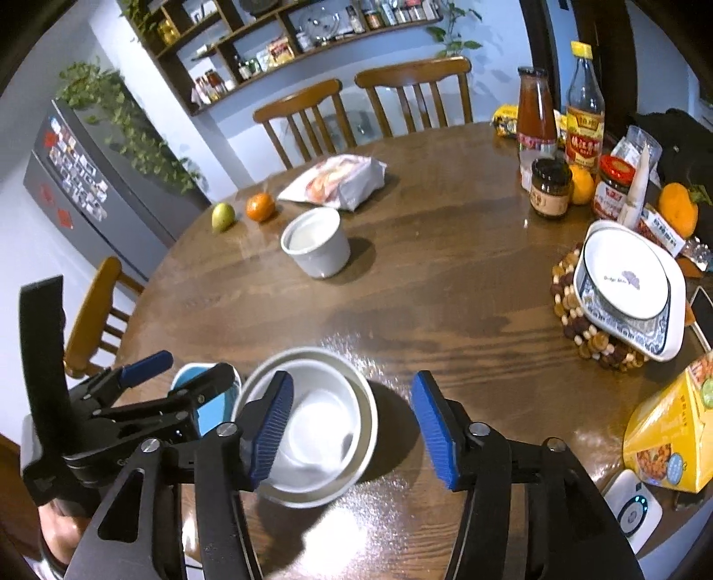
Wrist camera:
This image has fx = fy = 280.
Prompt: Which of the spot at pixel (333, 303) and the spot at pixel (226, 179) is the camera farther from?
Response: spot at pixel (226, 179)

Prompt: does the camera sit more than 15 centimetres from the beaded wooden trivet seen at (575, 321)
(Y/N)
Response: Y

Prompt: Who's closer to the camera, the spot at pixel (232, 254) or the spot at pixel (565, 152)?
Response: spot at pixel (565, 152)

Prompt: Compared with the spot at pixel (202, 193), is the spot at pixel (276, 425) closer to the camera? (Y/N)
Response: Y

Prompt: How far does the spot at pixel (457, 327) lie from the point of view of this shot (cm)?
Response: 27.1

